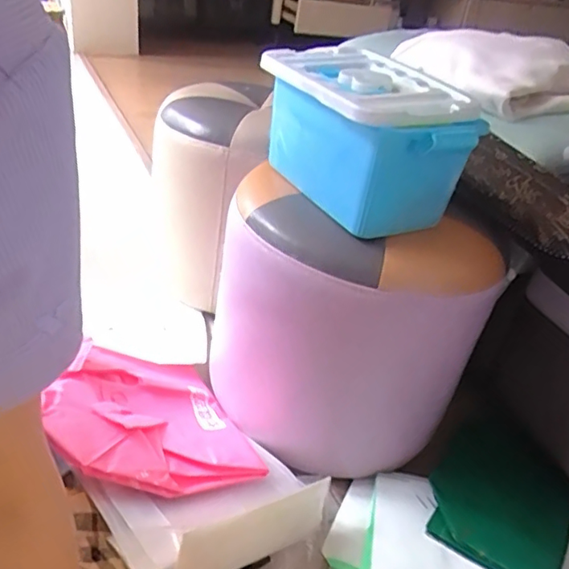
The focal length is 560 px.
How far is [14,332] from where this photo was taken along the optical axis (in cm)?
22.7

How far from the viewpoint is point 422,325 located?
63.0 cm

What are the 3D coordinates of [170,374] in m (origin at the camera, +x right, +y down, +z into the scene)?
(-0.171, 0.136, 0.846)

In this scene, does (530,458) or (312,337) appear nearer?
(312,337)

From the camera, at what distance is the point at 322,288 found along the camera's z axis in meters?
0.621

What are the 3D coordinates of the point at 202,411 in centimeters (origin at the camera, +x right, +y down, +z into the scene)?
(-11.7, 18.1, 80.5)

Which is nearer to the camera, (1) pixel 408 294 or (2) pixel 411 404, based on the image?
(1) pixel 408 294

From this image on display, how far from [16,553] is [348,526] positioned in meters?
0.456

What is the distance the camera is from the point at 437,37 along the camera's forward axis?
0.972m

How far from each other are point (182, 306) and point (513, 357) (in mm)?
580

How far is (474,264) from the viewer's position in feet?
2.103

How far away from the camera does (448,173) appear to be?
0.622 m

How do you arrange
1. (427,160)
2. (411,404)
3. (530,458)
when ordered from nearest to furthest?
(427,160), (411,404), (530,458)

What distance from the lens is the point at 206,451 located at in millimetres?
683

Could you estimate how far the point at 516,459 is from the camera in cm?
84.4

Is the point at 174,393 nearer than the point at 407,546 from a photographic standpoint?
No

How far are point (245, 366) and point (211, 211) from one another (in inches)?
13.17

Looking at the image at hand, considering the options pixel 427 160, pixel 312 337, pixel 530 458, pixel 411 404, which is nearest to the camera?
pixel 427 160

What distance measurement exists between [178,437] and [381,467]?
0.964 ft

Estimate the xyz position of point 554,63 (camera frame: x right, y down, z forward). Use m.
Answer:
(0.407, -0.334, 0.848)

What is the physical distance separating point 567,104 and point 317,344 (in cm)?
54.7

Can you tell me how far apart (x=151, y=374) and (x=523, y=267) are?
21.96 inches

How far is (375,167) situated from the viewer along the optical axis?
575 mm
